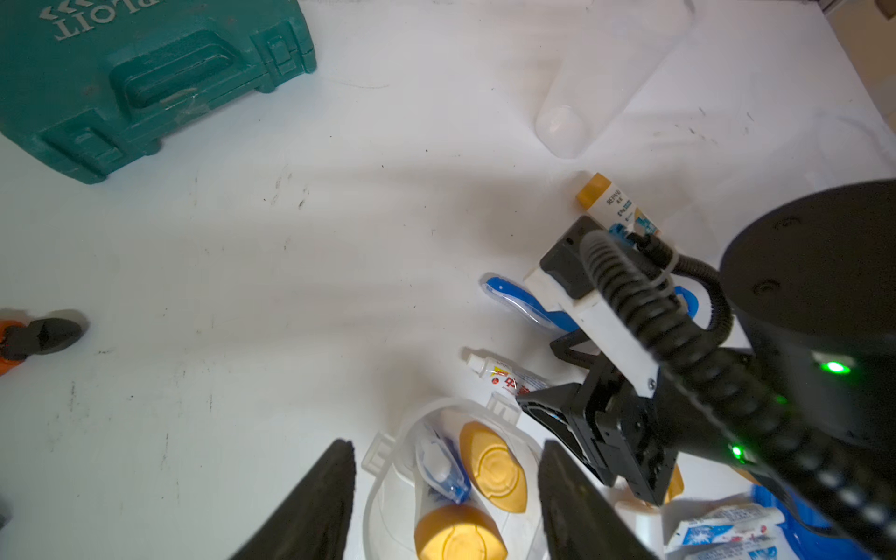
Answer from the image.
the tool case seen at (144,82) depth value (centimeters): 26.7
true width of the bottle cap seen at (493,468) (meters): 0.023
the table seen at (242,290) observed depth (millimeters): 267
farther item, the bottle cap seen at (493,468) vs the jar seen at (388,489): jar
